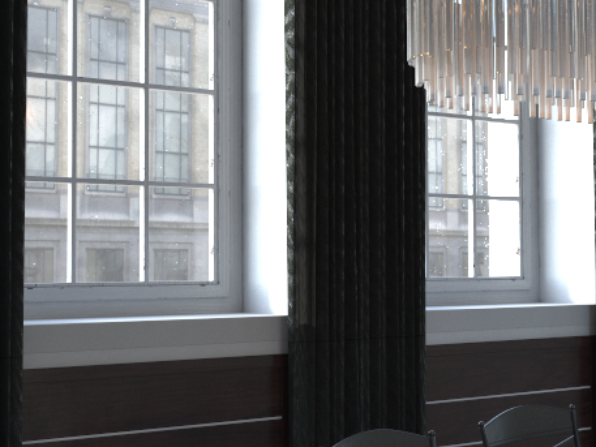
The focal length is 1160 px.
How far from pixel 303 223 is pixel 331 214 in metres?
0.11

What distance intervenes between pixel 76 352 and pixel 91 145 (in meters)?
0.79

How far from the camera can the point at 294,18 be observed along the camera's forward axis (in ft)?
13.0

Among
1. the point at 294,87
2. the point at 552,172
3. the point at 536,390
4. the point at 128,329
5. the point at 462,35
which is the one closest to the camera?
the point at 462,35

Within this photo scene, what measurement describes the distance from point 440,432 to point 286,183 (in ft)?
3.82

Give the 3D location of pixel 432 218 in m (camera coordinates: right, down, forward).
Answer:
(0.57, -0.02, 4.84)

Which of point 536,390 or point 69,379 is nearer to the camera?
point 69,379

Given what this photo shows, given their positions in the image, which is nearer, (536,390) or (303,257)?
(303,257)

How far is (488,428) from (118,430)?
116 cm

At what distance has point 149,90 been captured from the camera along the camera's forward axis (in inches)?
164

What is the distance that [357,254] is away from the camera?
4087 millimetres

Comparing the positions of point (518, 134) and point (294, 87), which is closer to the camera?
point (294, 87)

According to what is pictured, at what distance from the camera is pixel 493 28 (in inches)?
92.4

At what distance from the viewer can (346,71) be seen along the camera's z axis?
410cm

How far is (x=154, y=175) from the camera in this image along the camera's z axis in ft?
13.6

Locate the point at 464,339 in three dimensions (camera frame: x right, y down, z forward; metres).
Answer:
(0.65, 0.45, 4.45)

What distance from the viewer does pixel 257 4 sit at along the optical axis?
4258mm

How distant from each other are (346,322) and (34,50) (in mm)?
1404

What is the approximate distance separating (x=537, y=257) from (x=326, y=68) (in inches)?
64.7

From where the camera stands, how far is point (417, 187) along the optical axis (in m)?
4.24

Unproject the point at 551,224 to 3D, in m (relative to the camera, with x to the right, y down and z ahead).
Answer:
(1.13, 0.01, 5.09)

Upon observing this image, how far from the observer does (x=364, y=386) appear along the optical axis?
4.09 m

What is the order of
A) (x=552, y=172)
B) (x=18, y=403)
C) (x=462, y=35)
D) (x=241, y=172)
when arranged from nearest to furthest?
(x=462, y=35) < (x=18, y=403) < (x=241, y=172) < (x=552, y=172)
